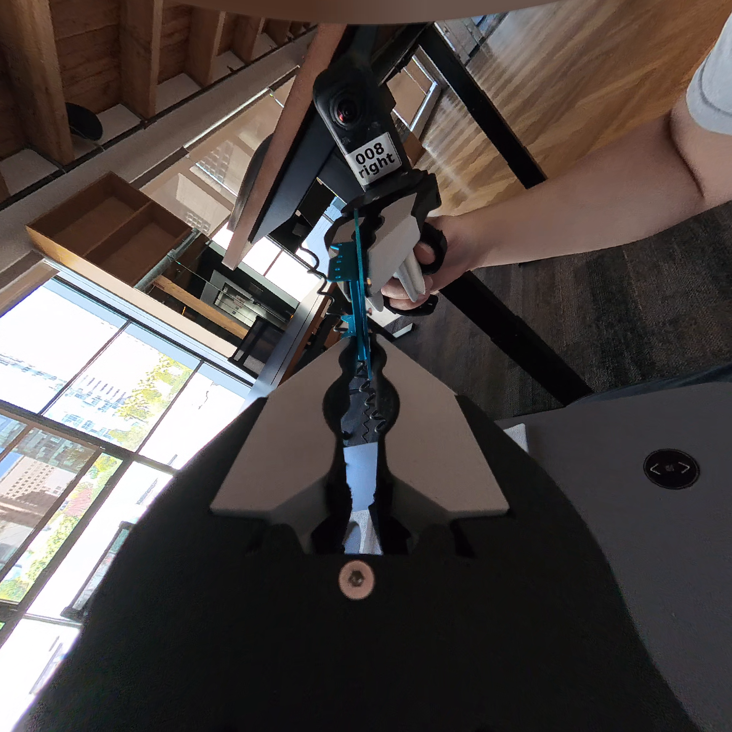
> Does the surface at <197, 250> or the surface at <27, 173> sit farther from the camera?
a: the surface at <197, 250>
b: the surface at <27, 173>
a
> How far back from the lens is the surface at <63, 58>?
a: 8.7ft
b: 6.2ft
a
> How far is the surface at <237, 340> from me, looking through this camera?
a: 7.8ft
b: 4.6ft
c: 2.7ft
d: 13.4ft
d
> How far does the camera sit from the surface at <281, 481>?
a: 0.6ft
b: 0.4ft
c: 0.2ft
c
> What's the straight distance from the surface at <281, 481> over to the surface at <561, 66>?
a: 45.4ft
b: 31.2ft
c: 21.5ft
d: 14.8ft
d
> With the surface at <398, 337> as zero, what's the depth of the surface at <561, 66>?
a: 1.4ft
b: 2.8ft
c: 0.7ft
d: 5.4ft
a
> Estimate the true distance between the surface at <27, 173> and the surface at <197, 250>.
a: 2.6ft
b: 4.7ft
b
